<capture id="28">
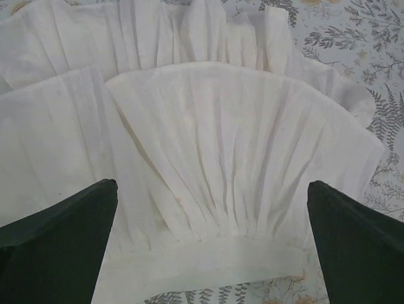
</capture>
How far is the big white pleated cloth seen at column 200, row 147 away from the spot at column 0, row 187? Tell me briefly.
I'd say 0.179 m.
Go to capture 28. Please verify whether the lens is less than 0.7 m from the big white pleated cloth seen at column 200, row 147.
Yes.
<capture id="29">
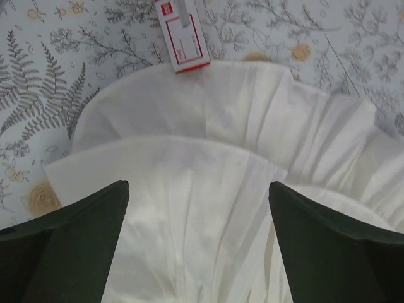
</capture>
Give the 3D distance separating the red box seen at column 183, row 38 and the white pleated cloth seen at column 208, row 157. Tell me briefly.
Best guess: 0.120 m.
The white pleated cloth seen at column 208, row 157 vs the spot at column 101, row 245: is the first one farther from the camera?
Yes.
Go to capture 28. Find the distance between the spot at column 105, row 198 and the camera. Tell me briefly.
Roughly 0.137 m from the viewpoint.
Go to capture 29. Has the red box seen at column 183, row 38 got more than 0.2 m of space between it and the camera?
Yes.
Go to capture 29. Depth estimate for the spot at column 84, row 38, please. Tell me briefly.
Roughly 0.243 m.
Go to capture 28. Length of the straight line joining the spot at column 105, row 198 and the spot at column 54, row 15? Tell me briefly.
I'd say 0.288 m.
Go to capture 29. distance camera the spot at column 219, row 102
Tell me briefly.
About 0.259 m.
